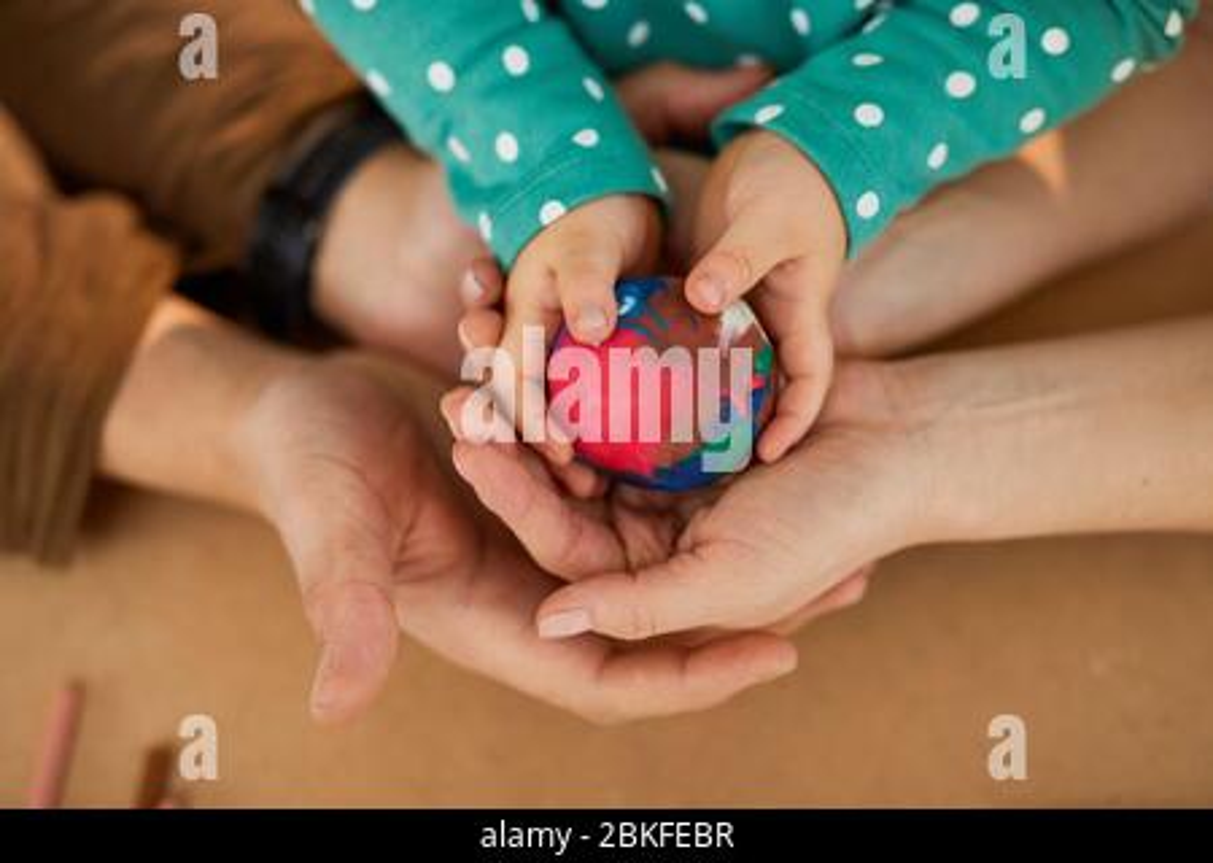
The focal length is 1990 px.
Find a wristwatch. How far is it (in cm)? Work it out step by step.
Position in the image: (305, 217)
Opposite edges: (260, 324), (359, 101)
Span in the image = sqrt((359 - 260)^2 + (324 - 101)^2) = 244 px
Actual span ≈ 6.8 cm
Distance = focal length * actual span / span in the image = 1990 * 6.8 / 244 = 55.5 cm
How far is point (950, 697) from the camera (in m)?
0.505
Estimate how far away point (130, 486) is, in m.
0.556
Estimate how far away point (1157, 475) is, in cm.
47.6
